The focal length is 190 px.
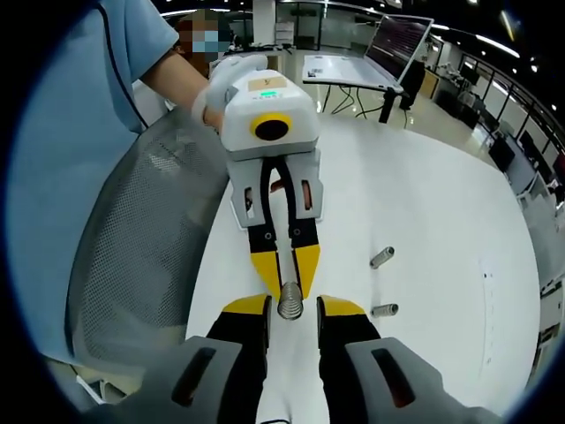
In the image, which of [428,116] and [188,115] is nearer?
[188,115]

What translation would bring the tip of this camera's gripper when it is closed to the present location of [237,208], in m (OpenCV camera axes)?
(-0.047, -0.068, 0.023)

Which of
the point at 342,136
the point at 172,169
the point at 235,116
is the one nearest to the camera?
the point at 235,116

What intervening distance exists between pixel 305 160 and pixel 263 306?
0.383 feet

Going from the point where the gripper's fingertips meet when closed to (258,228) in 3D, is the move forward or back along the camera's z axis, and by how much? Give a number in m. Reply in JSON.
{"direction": "forward", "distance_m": 0.021}

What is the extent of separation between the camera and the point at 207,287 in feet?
0.80

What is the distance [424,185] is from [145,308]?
0.59 meters

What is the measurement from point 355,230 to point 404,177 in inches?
7.87

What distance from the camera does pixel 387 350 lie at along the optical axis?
0.05m

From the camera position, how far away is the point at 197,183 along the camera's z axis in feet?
0.97

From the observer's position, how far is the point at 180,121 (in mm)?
252

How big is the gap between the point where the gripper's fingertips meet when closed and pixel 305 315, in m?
0.12

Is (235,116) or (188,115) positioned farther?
(188,115)

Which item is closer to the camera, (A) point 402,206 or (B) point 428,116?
(A) point 402,206

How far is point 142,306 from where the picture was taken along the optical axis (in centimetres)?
18.4

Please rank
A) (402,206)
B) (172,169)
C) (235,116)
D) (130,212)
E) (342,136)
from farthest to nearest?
(342,136)
(402,206)
(172,169)
(130,212)
(235,116)

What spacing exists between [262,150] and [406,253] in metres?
0.28

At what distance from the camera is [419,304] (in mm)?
221

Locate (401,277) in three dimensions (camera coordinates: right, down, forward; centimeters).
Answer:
(17.5, 9.8, 24.8)

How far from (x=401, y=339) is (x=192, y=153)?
0.45 meters

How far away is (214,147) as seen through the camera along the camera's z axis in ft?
1.07

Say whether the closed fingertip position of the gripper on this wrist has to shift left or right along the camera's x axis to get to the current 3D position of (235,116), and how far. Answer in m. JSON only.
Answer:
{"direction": "left", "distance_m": 0.035}

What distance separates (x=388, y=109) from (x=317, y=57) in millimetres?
327

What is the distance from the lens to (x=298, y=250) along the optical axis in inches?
5.89

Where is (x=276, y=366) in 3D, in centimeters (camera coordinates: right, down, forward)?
(-1.8, 19.5, 18.6)

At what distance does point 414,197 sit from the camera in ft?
1.09

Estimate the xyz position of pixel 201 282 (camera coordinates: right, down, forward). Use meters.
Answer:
(-0.133, 0.099, 0.246)
